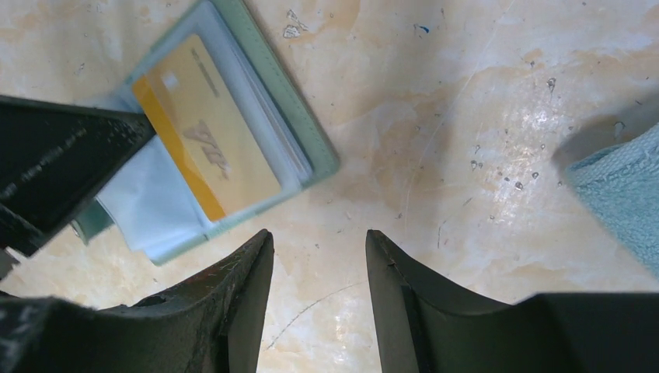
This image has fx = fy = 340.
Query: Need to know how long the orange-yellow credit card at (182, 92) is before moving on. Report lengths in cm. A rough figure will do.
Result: Best guess, 9 cm.
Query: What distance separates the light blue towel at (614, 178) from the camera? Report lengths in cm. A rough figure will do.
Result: 11 cm.
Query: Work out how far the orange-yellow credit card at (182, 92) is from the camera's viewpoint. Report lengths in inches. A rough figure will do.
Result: 7 in, roughly.
